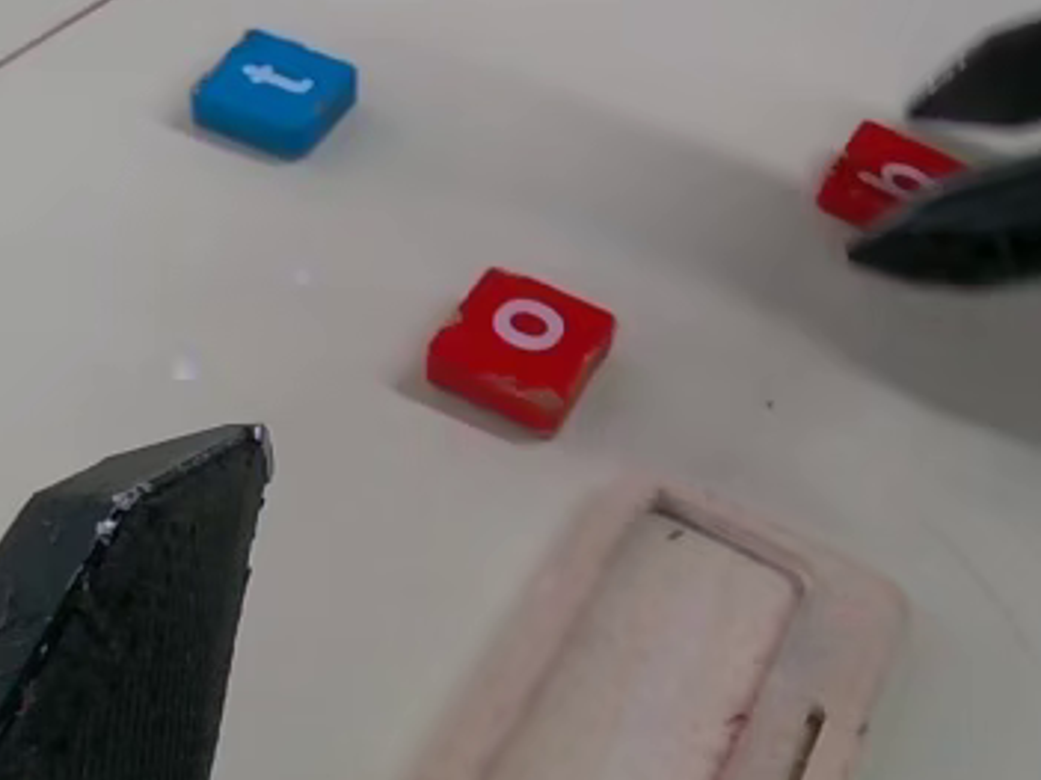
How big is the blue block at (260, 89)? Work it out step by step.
True span: about 3.1 cm
Edge pixels: (213, 72), (335, 118)
Span in the image = sqrt((335 - 213)^2 + (118 - 72)^2) = 130 px
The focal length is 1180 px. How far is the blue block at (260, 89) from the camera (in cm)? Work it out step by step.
Depth = focal length * true span / span in the image = 1180 * 3.1 / 130 = 28.1 cm
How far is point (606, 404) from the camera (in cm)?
24.2
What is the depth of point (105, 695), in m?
0.070
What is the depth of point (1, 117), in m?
0.274
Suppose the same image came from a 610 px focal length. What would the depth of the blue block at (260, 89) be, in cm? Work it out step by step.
Depth = focal length * true span / span in the image = 610 * 3.1 / 130 = 14.5 cm
